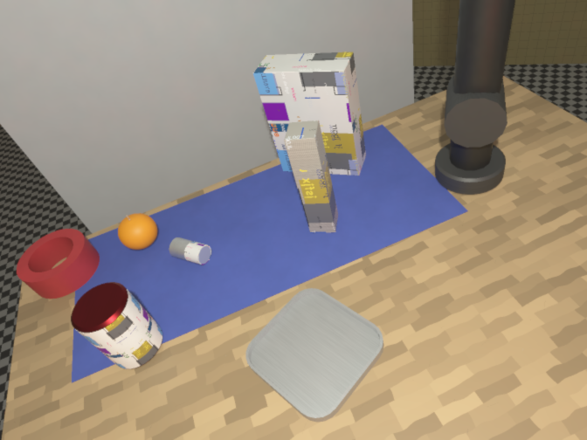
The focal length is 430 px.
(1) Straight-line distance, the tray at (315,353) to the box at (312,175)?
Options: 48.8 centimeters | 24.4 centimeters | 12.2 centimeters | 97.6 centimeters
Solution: 24.4 centimeters
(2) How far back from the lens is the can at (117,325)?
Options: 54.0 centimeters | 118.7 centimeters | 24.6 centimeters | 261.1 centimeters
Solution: 54.0 centimeters
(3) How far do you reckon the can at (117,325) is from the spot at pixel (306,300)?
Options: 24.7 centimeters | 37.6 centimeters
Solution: 24.7 centimeters
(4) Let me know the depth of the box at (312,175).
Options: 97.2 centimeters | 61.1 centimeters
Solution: 61.1 centimeters
